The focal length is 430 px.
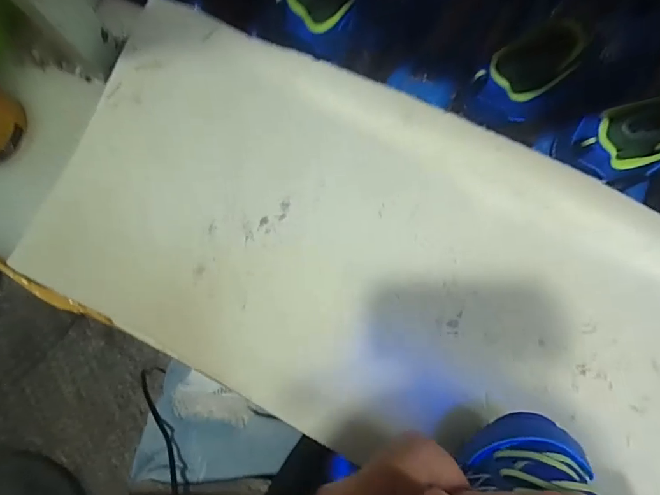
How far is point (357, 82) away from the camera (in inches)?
12.57

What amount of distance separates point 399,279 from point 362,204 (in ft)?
0.195

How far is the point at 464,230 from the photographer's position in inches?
12.29

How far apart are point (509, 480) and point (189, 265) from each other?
0.741 ft

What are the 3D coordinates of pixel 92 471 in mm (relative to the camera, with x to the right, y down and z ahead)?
(-589, 552, 1001)

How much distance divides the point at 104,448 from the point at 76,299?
914mm

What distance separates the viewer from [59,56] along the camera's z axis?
1.109 feet

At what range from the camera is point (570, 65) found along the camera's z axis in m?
0.336

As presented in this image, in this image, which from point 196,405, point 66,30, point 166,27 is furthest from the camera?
point 196,405

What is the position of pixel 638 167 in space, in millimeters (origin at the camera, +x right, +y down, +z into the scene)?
(223, -59, 345)

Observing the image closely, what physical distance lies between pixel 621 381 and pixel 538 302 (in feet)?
0.231

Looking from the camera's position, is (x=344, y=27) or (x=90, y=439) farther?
(x=90, y=439)

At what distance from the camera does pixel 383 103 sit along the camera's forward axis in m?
0.317

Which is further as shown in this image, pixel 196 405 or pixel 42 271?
pixel 196 405

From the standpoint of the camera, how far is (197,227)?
0.302 m

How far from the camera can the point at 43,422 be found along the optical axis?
3.222ft

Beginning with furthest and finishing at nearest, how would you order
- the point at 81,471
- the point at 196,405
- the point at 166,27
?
the point at 81,471 > the point at 196,405 > the point at 166,27

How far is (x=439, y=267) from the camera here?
313mm

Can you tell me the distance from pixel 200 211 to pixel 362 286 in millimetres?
129

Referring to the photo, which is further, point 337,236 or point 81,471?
point 81,471

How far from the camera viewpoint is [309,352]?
11.81 inches

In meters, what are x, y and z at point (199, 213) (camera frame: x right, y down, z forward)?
(-0.096, -0.025, 0.303)

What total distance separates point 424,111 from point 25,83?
1.070 feet
